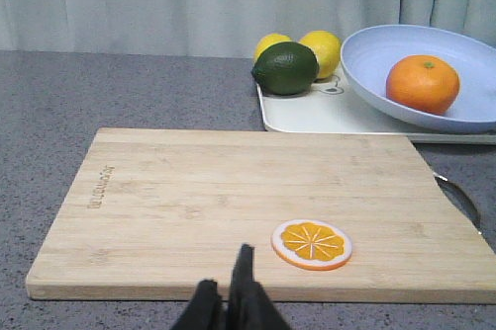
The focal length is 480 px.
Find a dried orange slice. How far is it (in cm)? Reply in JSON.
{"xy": [309, 244], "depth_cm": 35.0}
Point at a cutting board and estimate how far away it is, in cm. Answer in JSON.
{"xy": [161, 206], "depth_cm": 39.2}
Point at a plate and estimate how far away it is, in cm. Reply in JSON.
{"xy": [485, 104], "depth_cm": 59.1}
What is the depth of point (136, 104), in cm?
61.8
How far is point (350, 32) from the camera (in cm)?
79.2
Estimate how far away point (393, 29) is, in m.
0.65
